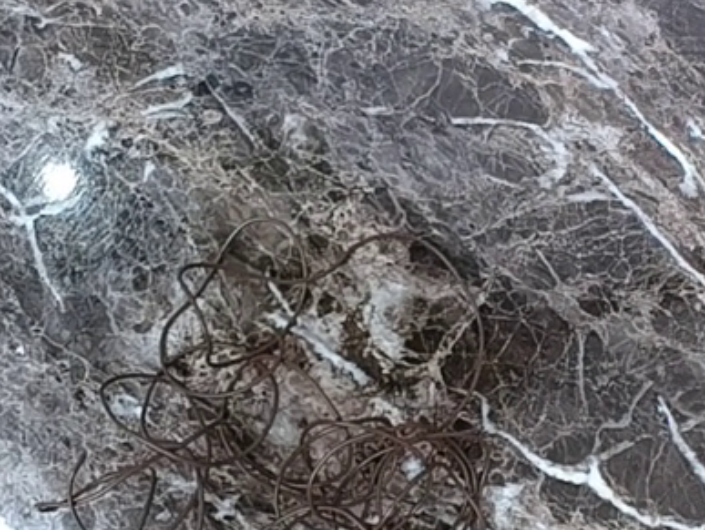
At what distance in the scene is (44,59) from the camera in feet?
0.881

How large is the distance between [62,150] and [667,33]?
1.021 feet

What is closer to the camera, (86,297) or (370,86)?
(86,297)

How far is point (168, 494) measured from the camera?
0.762 ft

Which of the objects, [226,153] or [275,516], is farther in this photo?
[226,153]

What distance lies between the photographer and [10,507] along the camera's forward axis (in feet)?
0.738

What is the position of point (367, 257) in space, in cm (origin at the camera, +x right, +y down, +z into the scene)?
(0.6, -0.3, 25.8)

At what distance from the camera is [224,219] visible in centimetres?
25.7

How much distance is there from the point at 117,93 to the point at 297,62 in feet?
0.275

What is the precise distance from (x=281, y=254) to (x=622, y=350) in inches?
6.05

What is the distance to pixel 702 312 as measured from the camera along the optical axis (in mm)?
263

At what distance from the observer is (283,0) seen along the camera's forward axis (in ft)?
0.922

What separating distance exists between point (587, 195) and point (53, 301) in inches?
9.44

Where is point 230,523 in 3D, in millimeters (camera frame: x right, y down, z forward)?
(-48, 103, 232)

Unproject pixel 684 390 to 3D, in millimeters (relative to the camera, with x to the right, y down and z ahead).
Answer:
(153, 55, 255)

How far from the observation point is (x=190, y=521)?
0.230 meters

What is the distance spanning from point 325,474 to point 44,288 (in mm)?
143

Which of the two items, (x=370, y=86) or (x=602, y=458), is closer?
(x=602, y=458)

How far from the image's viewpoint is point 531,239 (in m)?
0.264

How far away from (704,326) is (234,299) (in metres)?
0.214

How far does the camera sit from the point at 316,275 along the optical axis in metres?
0.253
